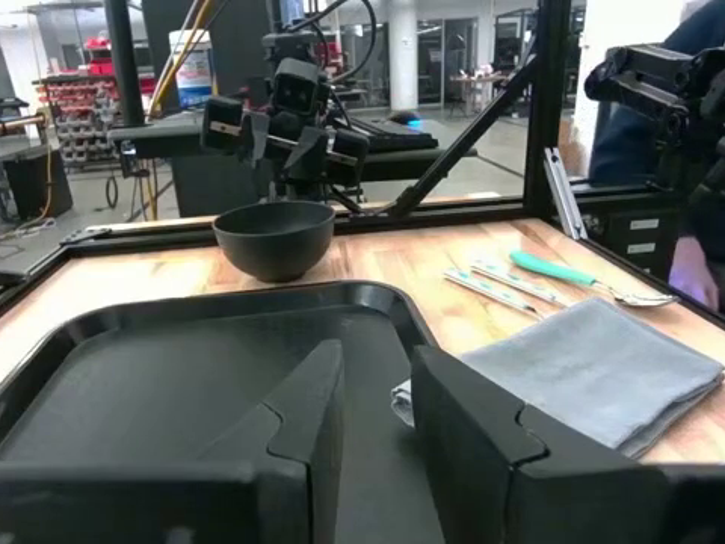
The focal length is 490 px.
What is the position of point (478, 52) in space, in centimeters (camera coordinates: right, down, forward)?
(107.3, -205.3, 463.7)

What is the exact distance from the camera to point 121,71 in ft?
3.270

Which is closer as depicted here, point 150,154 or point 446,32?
point 150,154

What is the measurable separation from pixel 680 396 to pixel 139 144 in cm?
102.1

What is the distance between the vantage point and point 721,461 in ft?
1.010

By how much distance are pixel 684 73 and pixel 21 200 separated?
413.6cm

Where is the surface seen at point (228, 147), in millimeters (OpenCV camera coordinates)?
(-156, -145, 562)

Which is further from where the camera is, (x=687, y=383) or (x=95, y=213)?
(x=95, y=213)

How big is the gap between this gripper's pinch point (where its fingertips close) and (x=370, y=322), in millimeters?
382

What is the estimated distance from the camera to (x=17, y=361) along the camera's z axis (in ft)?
1.489

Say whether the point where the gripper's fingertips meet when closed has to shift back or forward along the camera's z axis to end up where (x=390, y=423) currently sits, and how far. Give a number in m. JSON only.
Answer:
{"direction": "forward", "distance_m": 0.238}

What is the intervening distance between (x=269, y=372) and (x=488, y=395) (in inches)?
14.11

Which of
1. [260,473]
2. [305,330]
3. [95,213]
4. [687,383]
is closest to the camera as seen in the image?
[260,473]

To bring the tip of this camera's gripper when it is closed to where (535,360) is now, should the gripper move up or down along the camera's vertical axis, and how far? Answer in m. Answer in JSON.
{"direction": "down", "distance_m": 0.046}

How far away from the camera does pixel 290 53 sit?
0.583 m

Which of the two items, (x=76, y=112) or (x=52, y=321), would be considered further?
(x=76, y=112)

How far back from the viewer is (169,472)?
1.34 inches

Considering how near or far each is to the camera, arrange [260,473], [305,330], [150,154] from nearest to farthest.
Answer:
[260,473] → [305,330] → [150,154]

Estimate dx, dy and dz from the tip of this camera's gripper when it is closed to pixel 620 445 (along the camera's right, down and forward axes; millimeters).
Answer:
(154, 86, 196)

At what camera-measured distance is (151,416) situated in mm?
365

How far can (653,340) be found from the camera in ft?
1.317

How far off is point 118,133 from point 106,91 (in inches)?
162.87

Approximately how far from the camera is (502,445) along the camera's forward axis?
0.064m

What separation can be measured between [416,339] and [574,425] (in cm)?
14.8

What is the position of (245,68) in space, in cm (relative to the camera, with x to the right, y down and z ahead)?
(-32.3, -55.8, 132.8)

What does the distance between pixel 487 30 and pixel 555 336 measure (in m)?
4.867

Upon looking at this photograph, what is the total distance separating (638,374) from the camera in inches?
14.53
